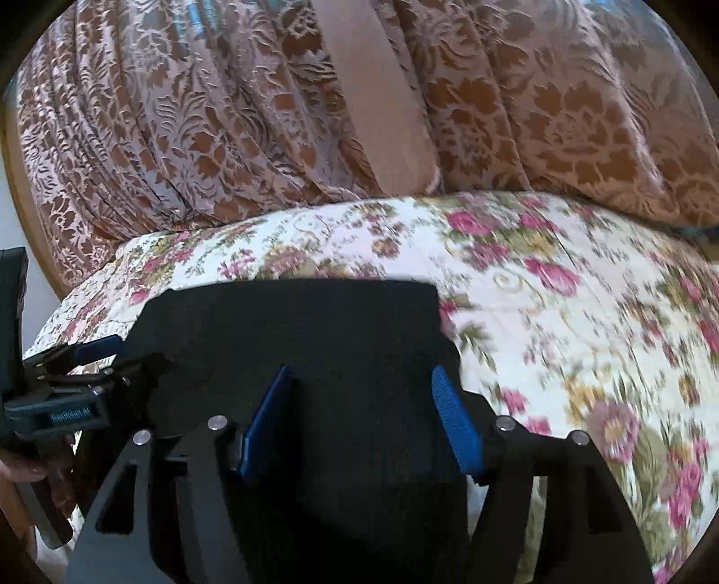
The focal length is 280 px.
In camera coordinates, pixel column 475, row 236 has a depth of 30.6 cm.
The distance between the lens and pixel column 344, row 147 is 43.5 cm.
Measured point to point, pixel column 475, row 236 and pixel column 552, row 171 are 23.6 cm apart.
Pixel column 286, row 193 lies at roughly 49.2 cm from the camera.
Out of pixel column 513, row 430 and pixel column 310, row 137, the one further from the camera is pixel column 310, row 137.
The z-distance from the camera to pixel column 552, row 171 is 34.4 cm.
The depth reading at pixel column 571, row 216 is 31.5 cm.
